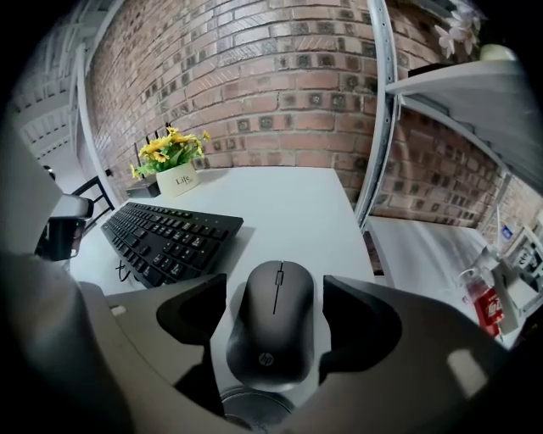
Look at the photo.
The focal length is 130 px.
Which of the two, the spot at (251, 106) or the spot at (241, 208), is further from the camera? The spot at (251, 106) is the more distant one.
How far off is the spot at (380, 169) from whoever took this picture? Looks like 11.3 inches.
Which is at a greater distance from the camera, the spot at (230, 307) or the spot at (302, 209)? The spot at (302, 209) is farther.
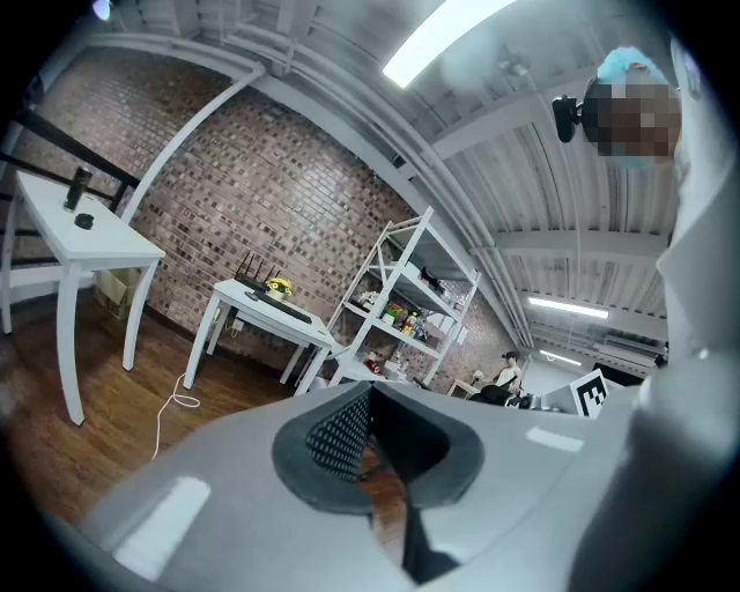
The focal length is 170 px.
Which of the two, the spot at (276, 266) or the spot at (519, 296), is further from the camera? The spot at (519, 296) is the more distant one.
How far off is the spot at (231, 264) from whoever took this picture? Looks like 48.9 inches.
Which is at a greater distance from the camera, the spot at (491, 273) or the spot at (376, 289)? The spot at (491, 273) is farther.
